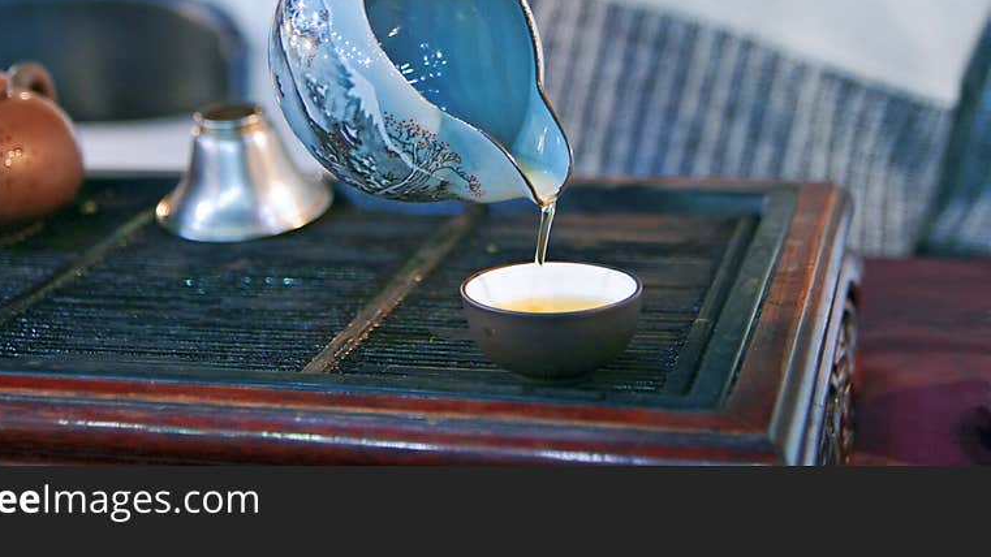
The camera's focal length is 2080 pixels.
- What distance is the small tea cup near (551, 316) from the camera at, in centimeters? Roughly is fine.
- 70 centimeters.
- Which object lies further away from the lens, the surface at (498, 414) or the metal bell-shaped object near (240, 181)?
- The metal bell-shaped object near (240, 181).
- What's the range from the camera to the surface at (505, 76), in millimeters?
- 795 millimeters.
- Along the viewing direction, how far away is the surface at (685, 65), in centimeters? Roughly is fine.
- 110 centimeters.
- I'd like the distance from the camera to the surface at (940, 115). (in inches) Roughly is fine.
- 41 inches.
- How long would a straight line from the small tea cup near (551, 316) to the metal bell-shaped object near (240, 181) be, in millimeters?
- 255 millimeters.
